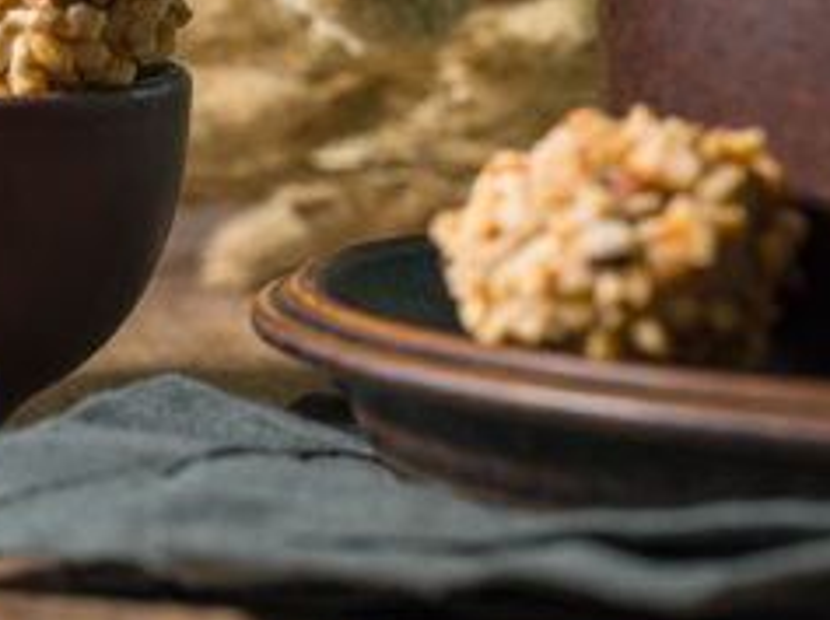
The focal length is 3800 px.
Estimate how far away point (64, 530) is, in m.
0.380
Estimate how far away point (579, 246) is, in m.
0.375
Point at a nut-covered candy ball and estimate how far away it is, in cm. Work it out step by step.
Position in the image: (625, 243)
Edges: (439, 246), (803, 232)
Size in pixels = √((803 - 439)² + (246 - 232)²) = 364 px
Real size ≈ 3.6 cm
Depth = focal length · real size / size in pixels = 3800 · 3.6 / 364 = 37.6 cm
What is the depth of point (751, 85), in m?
0.391
